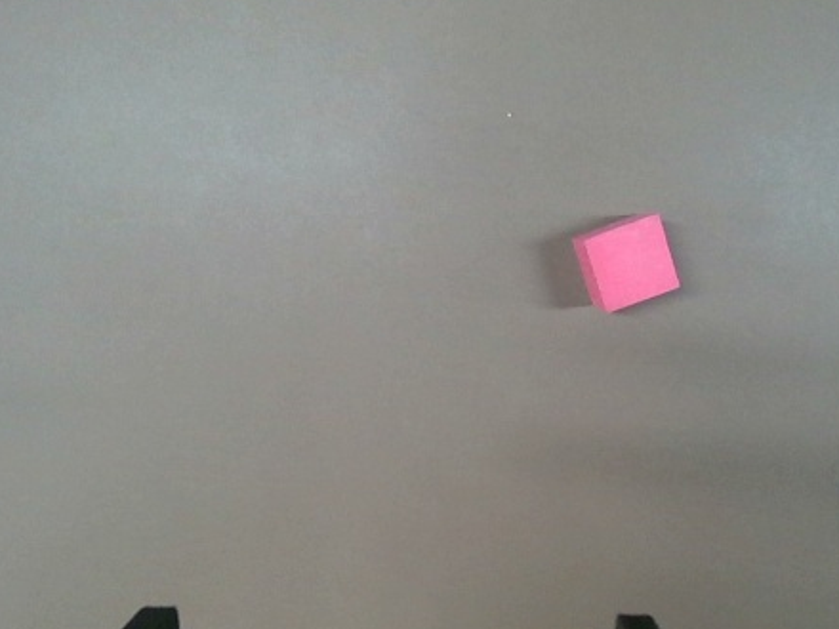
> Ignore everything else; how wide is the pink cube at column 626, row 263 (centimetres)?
Close to 6.6 cm.
